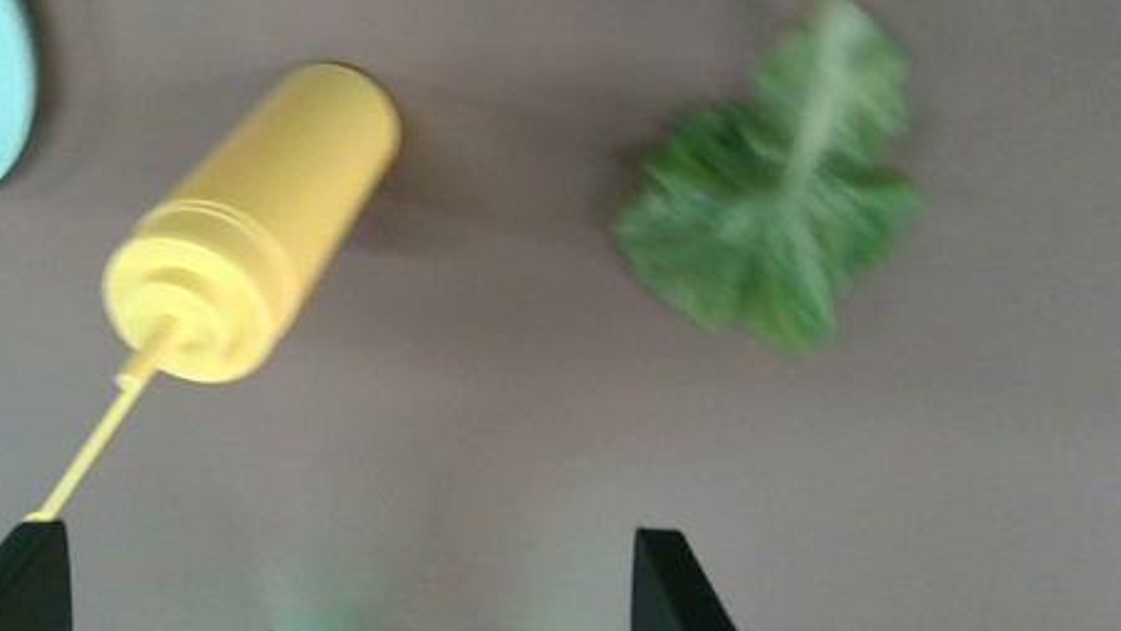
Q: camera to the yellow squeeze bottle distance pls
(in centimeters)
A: 31.5
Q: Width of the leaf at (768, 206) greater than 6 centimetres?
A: yes
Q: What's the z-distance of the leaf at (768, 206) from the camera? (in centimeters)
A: 41.5
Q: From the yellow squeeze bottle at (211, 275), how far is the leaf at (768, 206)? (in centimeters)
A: 24.2
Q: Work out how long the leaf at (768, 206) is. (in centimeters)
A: 15.3
